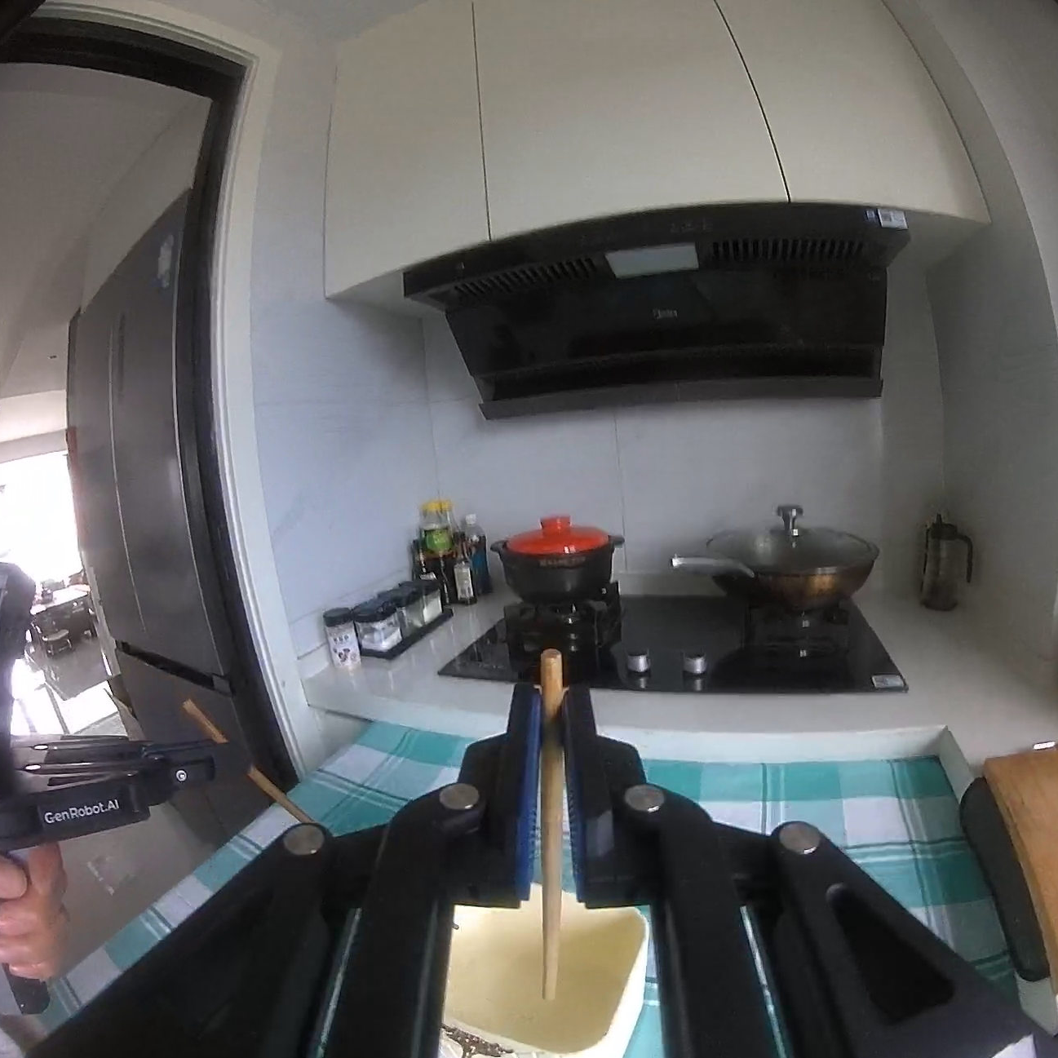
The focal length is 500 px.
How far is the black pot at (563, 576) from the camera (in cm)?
92.1
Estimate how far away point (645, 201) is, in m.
0.62
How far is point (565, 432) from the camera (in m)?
1.16
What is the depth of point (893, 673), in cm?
61.7
